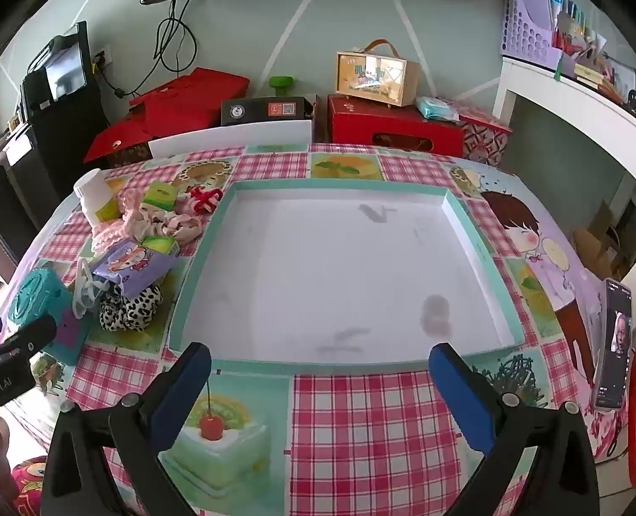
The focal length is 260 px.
Relative to the surface at column 185, row 231, how far back does the surface at column 359, row 71 sit?
A: 52.9 cm B: 26.9 cm
B
what depth is the surface at column 96, row 240 at
A: 93.5 cm B: 48.9 cm C: 25.6 cm D: 13.4 cm
C
So how far away from us is the surface at column 360, row 131 in this picture?
A: 52.1 cm B: 86.3 cm C: 31.5 cm
A
